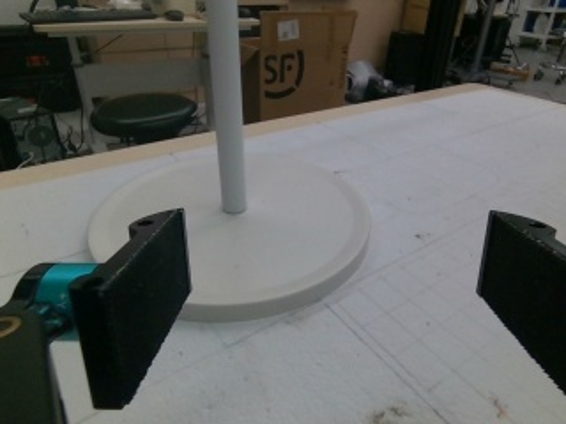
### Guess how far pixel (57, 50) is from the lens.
~2355 mm

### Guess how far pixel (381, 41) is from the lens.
~2961 mm

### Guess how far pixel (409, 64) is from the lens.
~2874 mm

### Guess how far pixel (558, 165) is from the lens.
~443 mm

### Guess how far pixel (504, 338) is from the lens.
~213 mm

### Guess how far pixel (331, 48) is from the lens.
~1734 mm

